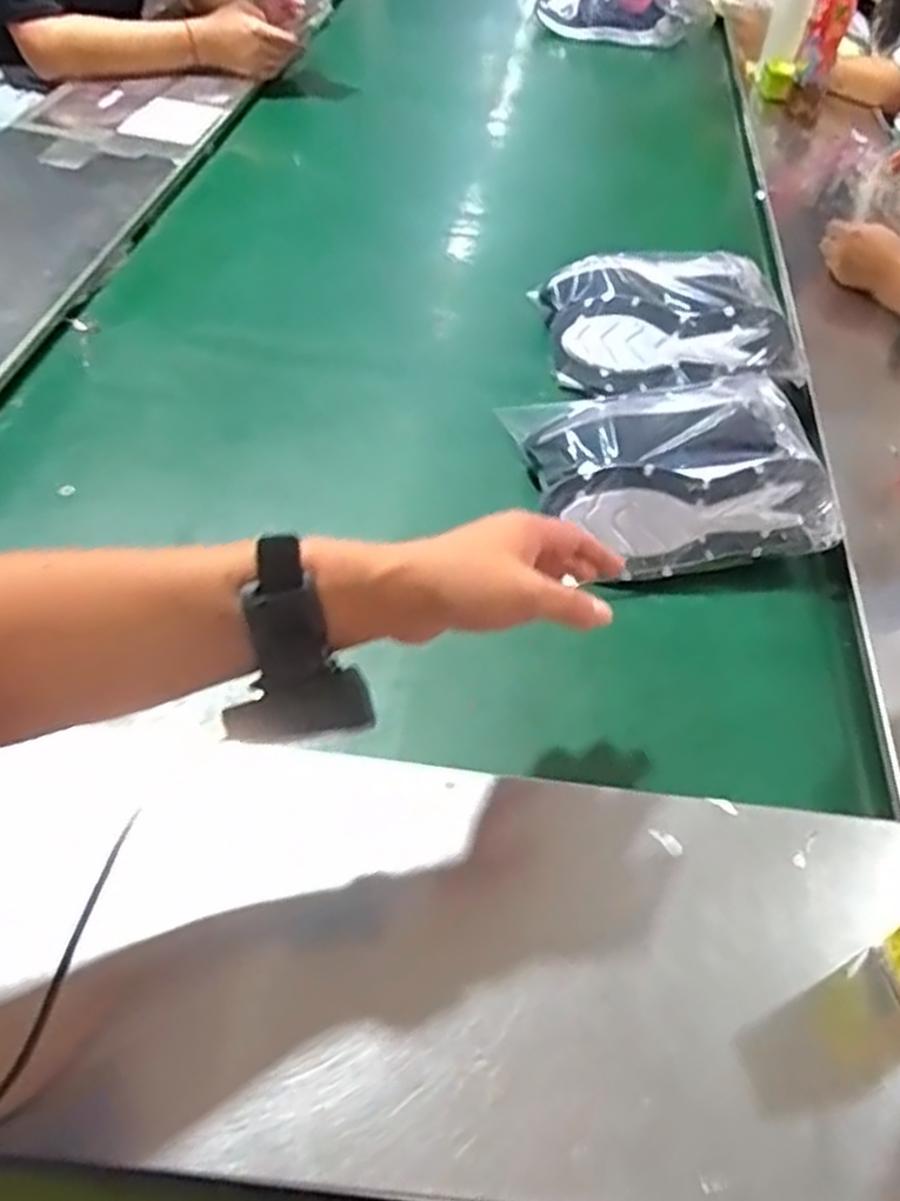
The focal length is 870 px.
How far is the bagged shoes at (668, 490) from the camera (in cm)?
79.8
